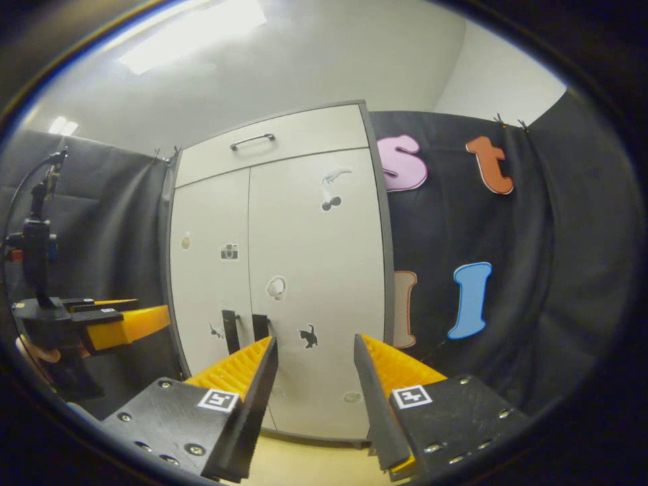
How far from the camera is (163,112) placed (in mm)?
775

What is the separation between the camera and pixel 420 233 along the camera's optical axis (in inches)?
24.52

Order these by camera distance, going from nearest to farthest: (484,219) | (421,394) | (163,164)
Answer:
1. (421,394)
2. (484,219)
3. (163,164)

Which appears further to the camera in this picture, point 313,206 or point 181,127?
point 181,127

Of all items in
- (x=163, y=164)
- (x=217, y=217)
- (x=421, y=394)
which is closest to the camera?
(x=421, y=394)

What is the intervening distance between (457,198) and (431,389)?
2.304 ft

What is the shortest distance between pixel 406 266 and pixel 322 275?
36.8cm

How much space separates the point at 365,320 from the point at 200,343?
1.333 ft

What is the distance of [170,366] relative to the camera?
0.716 metres

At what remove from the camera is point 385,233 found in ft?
1.165

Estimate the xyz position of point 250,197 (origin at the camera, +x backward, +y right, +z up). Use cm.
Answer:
(-41.5, -15.0, 10.6)

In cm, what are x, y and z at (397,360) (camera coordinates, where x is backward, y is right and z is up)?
(-10.4, 4.4, -7.7)

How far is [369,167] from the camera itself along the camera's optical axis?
1.222 feet

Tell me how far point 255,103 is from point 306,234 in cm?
113.7

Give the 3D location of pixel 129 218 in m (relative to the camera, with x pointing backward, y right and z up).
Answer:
(-0.636, -0.817, 0.128)

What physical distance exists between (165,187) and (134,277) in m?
0.494

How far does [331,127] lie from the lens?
1.358 feet

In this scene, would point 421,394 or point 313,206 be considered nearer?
point 421,394

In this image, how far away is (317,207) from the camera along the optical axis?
38.0 cm

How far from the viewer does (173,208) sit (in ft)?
1.520

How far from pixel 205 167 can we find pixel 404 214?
0.592m

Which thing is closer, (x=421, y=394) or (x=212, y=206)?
(x=421, y=394)

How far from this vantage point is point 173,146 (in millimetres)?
920
